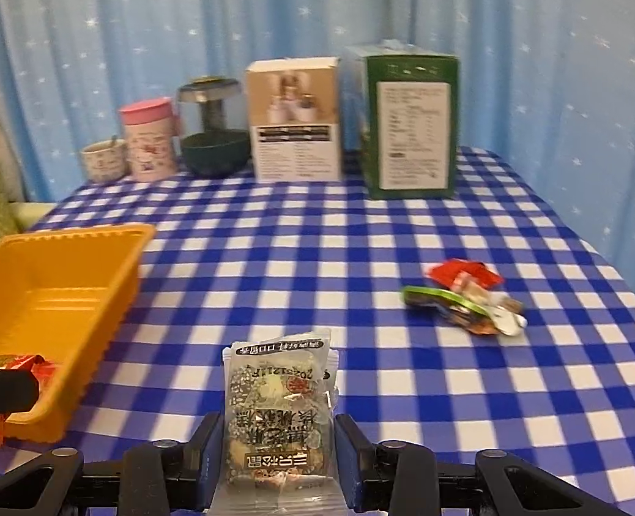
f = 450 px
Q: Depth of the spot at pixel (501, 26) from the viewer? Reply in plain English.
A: The spot at pixel (501, 26) is at a depth of 764mm.
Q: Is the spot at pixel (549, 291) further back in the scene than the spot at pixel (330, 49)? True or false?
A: false
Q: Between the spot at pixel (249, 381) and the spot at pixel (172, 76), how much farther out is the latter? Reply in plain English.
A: The spot at pixel (172, 76) sits deeper in the scene than the spot at pixel (249, 381), by 846mm.
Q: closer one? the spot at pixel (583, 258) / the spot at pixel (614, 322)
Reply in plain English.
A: From the camera's viewpoint, the closer of the spot at pixel (583, 258) and the spot at pixel (614, 322) is the spot at pixel (614, 322).
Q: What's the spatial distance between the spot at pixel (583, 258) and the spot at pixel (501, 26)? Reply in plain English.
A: A string stretched from the spot at pixel (583, 258) to the spot at pixel (501, 26) would measure 530mm.
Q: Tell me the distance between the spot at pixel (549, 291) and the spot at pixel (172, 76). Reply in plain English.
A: The actual distance between the spot at pixel (549, 291) and the spot at pixel (172, 76) is close to 925mm.
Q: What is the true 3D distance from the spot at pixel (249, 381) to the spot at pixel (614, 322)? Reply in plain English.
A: The 3D distance between the spot at pixel (249, 381) and the spot at pixel (614, 322) comes to 406mm.
